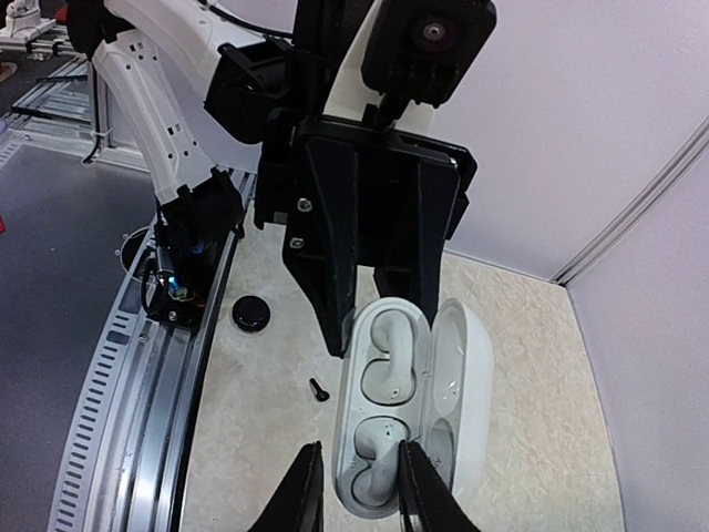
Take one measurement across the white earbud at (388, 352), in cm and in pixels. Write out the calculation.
Physical size ≈ 2.7 cm
Edges: (388, 310), (388, 405)
Size in the image = 405 - 310 = 95 px
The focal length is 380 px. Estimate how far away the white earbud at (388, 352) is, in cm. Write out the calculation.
Depth = focal length · physical size / size in the image = 380 · 2.7 / 95 = 10.8 cm
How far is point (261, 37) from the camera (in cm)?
26.4
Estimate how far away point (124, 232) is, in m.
0.47
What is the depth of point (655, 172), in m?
0.57
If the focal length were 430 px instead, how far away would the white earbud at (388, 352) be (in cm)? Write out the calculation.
Depth = focal length · physical size / size in the image = 430 · 2.7 / 95 = 12.2 cm
